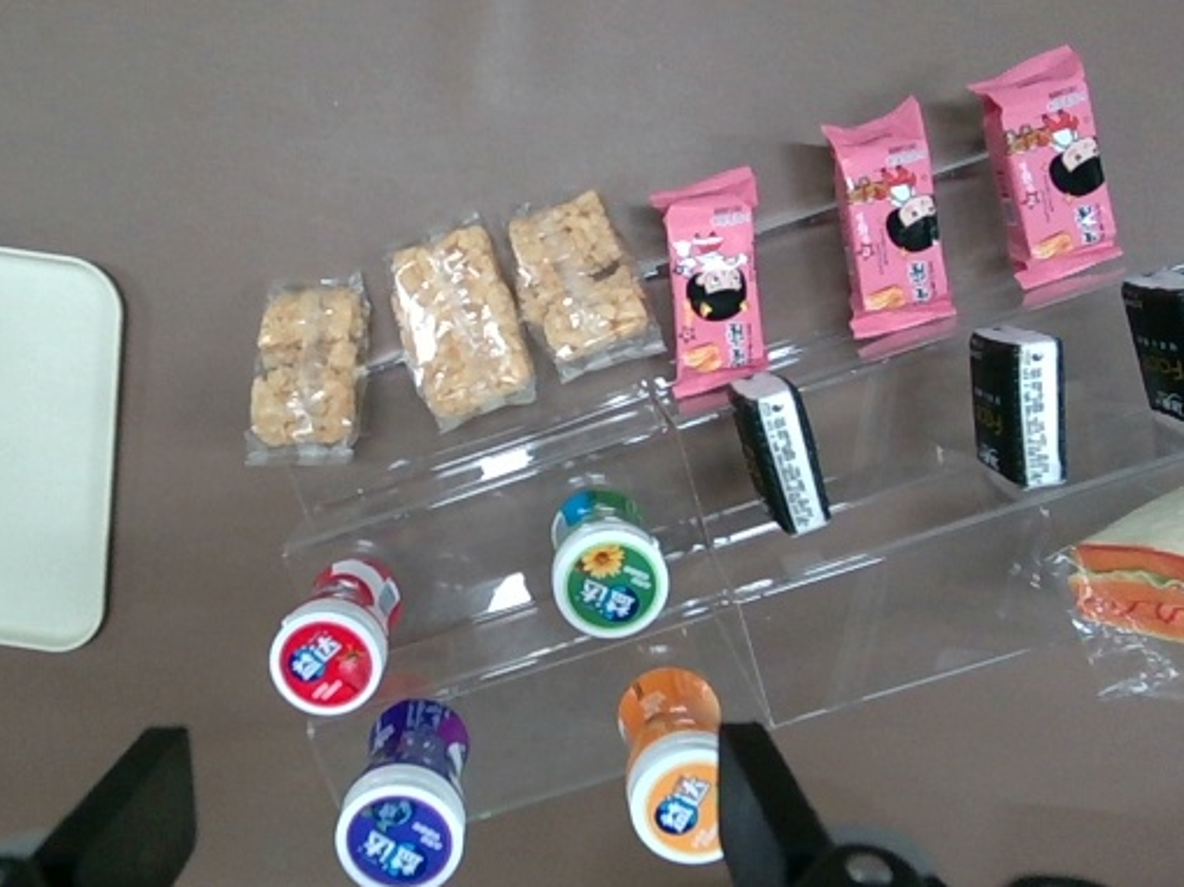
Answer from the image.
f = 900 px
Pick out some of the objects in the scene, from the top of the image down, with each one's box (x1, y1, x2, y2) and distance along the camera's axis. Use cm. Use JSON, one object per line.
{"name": "pink snack package", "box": [970, 47, 1121, 289], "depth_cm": 48.7}
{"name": "pink snack package", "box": [823, 98, 956, 340], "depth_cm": 48.7}
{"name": "pink snack package", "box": [651, 168, 768, 398], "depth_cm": 49.5}
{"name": "beige wrapped snack bar", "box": [509, 191, 663, 379], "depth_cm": 52.5}
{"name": "beige wrapped snack bar", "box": [391, 223, 535, 431], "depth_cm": 53.2}
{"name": "beige wrapped snack bar", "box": [247, 275, 368, 466], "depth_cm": 53.8}
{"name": "black small box", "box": [970, 326, 1065, 489], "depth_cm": 43.5}
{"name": "black small box", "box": [728, 372, 830, 535], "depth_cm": 44.0}
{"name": "orange bottle", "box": [619, 668, 721, 864], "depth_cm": 42.5}

